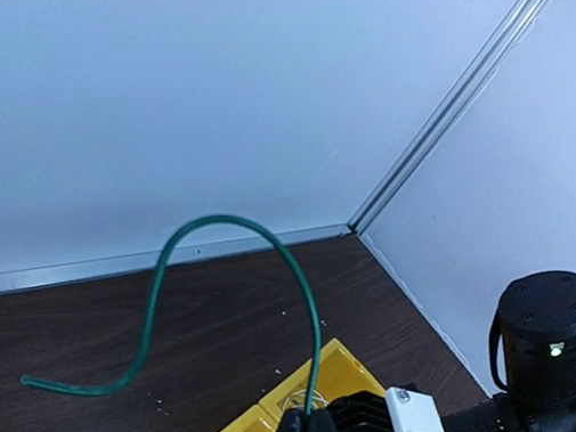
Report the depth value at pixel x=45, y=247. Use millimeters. 328 millimeters
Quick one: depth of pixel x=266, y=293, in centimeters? 47.1 centimeters
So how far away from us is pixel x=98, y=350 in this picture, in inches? 12.0 inches
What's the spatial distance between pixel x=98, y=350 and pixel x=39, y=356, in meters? 0.056 meters
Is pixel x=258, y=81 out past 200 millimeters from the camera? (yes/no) yes
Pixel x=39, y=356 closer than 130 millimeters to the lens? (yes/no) no
